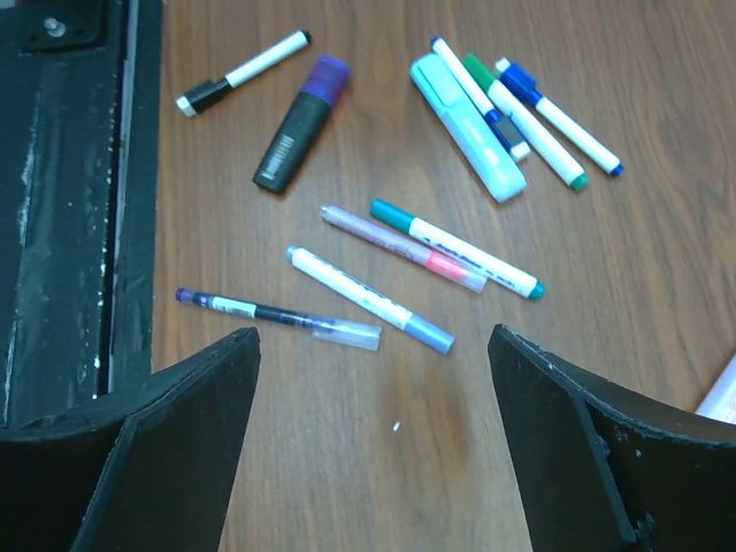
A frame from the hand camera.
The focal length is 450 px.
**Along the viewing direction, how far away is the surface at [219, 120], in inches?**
roughly 13.3 in

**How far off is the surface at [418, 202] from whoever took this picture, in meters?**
roughly 0.308 m

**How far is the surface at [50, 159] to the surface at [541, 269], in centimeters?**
roughly 36.8 cm

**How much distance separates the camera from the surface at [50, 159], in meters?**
roughly 0.341 m

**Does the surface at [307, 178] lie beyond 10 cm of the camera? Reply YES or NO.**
YES

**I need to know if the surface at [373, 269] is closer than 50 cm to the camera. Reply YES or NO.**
YES

